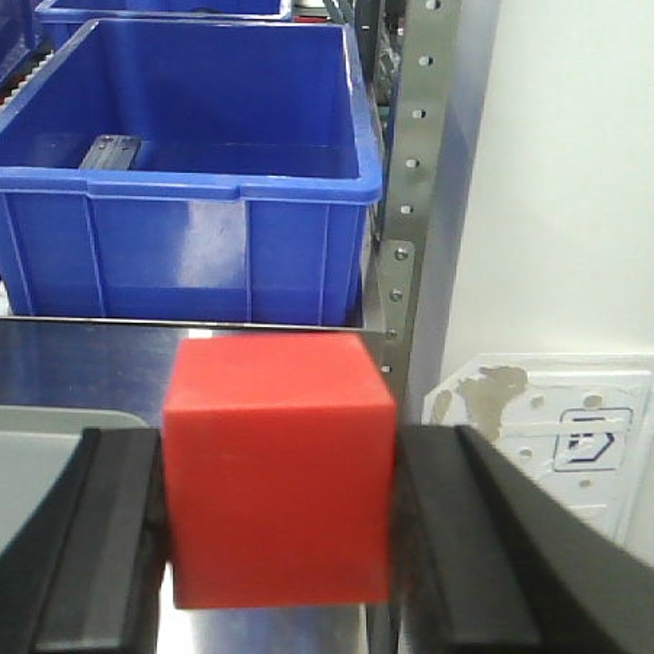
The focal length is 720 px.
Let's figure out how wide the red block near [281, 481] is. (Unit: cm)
Approx. 3.5 cm.

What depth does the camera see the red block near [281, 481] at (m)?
Approx. 0.106 m.

